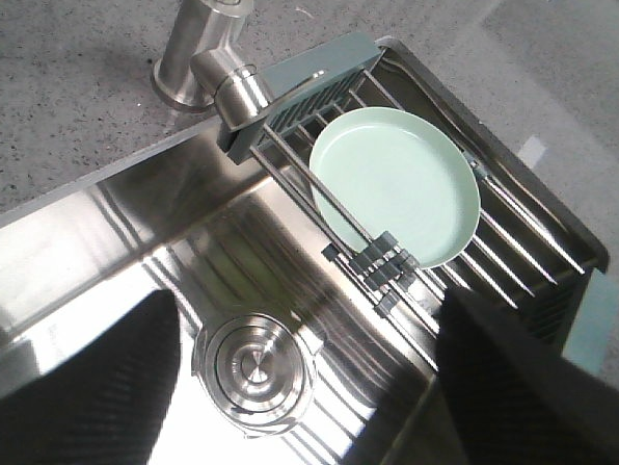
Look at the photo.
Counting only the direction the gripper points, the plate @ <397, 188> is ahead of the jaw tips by 411 millimetres.
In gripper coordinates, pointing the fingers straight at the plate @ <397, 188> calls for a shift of 96 millimetres to the right and 125 millimetres down.
